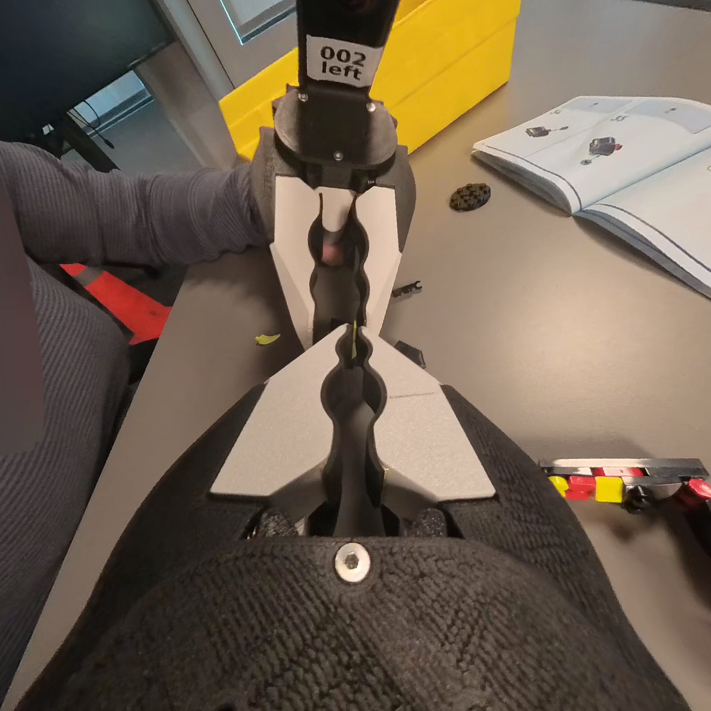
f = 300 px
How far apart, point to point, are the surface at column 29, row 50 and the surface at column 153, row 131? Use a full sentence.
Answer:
The estimated distance from the surface at column 153, row 131 to the surface at column 29, row 50 is 1.520 m.
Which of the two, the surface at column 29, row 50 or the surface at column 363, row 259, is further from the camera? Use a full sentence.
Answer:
For the surface at column 29, row 50 versus the surface at column 363, row 259, the deeper object is the surface at column 29, row 50.
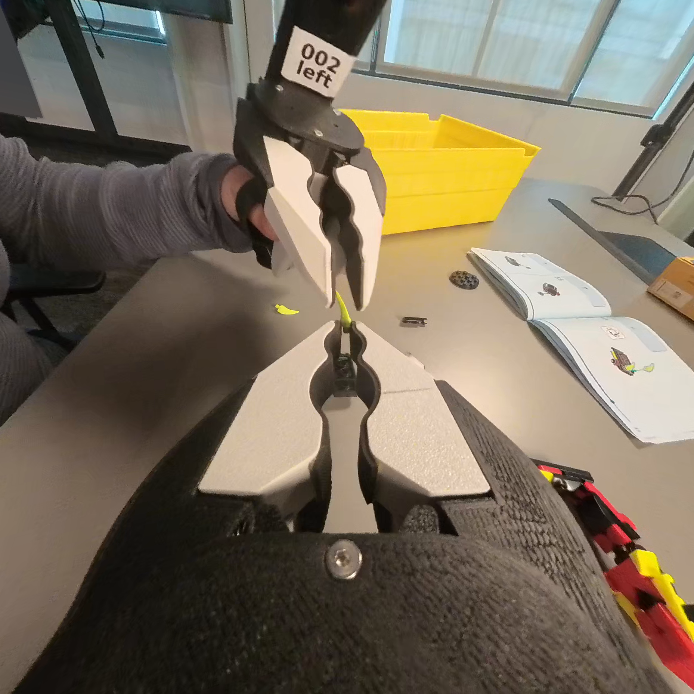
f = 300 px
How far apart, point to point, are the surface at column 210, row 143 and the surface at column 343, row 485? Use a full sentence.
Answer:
The estimated distance from the surface at column 343, row 485 to the surface at column 210, row 143 is 2.915 m.
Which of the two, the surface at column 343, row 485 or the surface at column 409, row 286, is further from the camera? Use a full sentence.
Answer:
For the surface at column 343, row 485 versus the surface at column 409, row 286, the deeper object is the surface at column 409, row 286.
